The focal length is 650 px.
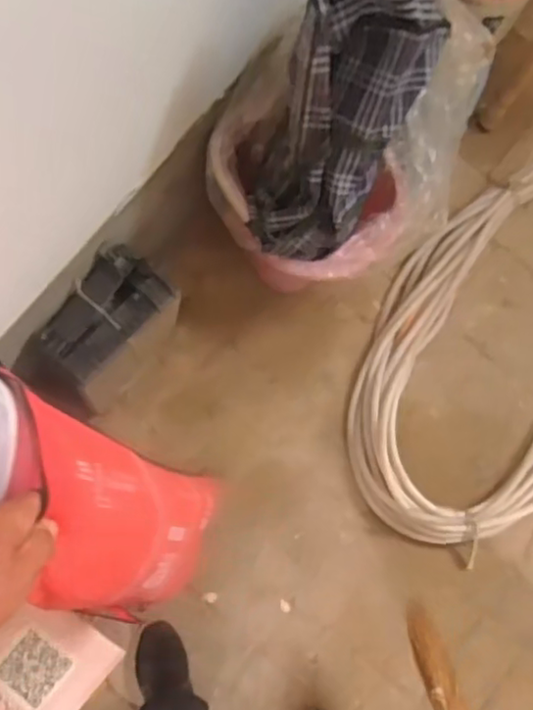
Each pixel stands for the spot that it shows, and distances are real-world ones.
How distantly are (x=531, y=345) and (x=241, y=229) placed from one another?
769 mm

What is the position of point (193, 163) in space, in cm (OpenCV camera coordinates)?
(-14.0, -35.4, 135.4)

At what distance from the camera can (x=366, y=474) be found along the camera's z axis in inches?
54.71

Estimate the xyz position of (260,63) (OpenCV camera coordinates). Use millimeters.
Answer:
(-11, -514, 1317)

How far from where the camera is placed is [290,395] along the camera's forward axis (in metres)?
1.441

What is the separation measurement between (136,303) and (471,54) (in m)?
0.801

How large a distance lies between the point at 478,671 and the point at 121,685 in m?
0.772

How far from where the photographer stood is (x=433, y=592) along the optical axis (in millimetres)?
1339

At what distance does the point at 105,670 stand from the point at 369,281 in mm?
992

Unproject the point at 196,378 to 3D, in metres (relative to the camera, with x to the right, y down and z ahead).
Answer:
(-0.150, 0.059, 1.412)

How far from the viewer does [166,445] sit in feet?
4.540

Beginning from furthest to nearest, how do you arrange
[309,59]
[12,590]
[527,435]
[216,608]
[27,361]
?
[527,435]
[216,608]
[27,361]
[309,59]
[12,590]

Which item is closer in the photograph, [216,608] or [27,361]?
[27,361]

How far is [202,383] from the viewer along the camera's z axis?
1415mm

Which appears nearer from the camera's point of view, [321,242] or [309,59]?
[309,59]

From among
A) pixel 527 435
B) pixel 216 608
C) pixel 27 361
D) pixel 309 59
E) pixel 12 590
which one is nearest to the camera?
pixel 12 590

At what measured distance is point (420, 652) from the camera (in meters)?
1.044

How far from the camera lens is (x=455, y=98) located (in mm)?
1365

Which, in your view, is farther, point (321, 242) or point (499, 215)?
point (499, 215)

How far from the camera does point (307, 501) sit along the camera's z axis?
4.563 ft

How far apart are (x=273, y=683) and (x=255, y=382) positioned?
643 millimetres

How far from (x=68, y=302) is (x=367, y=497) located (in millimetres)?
719

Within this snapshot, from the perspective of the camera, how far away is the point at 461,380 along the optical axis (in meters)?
1.489
